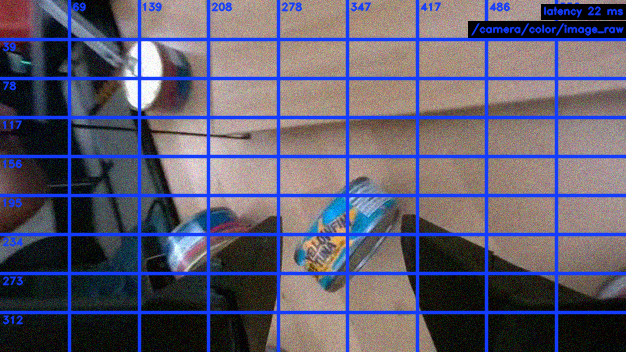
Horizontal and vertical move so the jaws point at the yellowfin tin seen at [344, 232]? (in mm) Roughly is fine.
Right 10 millimeters, then down 48 millimeters.
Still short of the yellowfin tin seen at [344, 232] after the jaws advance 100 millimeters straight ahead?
No.
